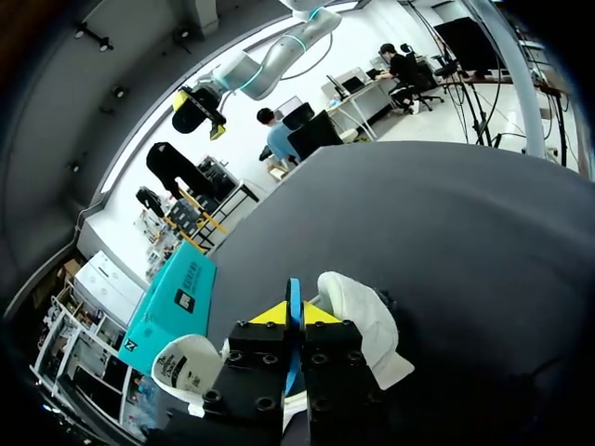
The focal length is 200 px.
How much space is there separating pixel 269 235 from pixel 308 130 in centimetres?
129.1

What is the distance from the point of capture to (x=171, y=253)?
257.8cm

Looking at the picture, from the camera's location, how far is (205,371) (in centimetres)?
12.7

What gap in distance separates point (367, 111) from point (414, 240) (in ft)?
12.59

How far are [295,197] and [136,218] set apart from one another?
3.44 m

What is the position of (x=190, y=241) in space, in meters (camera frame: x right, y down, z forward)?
(-1.460, 0.185, 2.429)

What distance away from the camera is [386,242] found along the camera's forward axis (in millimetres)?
253

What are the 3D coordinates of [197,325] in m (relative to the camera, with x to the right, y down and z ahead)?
(-0.236, 0.235, 0.386)

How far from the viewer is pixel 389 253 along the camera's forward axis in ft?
0.78

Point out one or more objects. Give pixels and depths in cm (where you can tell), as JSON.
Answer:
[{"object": "blue insole", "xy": [295, 291]}, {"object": "shoe", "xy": [367, 321], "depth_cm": 9.5}]

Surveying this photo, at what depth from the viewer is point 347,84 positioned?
2513mm

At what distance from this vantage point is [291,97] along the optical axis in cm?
270.2

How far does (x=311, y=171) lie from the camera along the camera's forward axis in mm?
718

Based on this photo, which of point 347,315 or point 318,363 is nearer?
point 318,363

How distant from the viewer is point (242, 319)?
0.35 m

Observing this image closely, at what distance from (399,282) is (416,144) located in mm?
340

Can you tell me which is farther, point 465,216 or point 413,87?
point 413,87

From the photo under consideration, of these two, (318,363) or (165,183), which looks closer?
(318,363)
